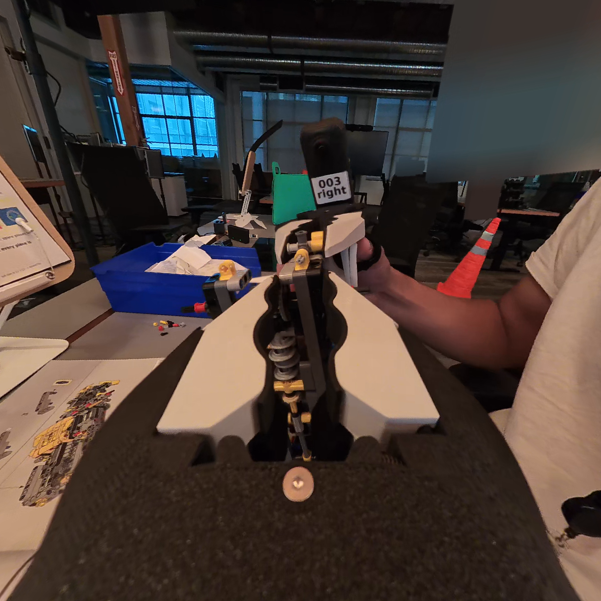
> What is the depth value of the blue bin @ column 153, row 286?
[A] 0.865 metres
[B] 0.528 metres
B
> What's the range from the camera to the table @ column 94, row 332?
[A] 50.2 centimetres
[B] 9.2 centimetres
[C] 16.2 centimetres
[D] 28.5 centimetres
A
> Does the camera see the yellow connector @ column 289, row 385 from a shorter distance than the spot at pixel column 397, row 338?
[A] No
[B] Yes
A
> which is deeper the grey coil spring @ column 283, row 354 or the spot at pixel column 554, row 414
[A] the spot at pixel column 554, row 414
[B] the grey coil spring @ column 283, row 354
A
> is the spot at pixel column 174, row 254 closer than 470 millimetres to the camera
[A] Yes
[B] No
B
